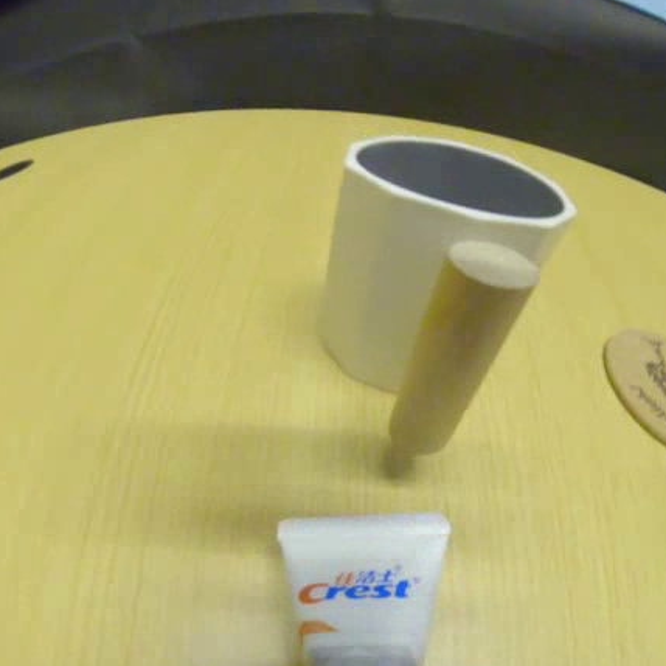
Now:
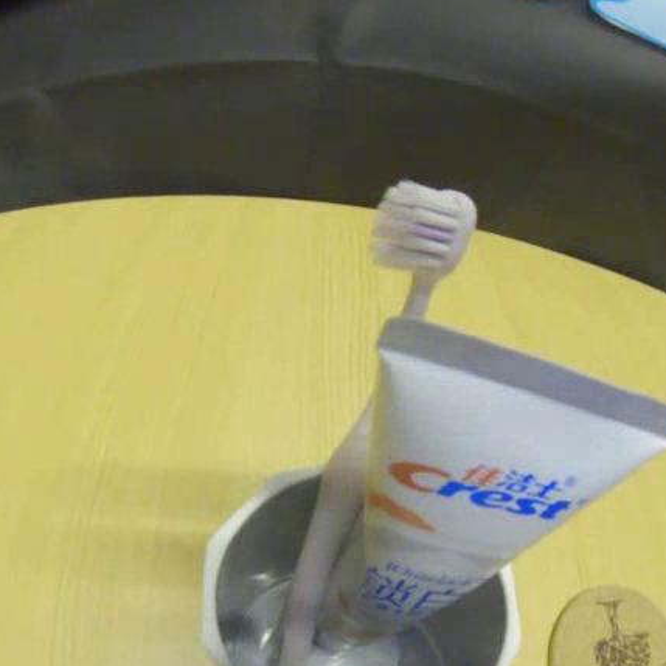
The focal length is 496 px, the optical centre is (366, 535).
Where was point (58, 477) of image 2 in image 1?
[187, 232]
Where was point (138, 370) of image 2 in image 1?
[252, 185]
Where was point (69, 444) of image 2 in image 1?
[197, 218]
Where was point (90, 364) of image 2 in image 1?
[211, 184]
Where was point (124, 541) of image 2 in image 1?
[244, 259]
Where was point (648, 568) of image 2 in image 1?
out of view
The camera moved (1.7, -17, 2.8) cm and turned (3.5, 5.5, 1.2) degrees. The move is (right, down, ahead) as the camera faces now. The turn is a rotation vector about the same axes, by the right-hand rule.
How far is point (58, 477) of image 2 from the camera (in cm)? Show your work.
In image 1: (187, 232)
Lens distortion: too large to triangulate
Estimated depth ≈ 22.3 cm
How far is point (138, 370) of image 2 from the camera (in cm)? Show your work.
In image 1: (252, 185)
Lens distortion: too large to triangulate
Estimated depth ≈ 26.3 cm
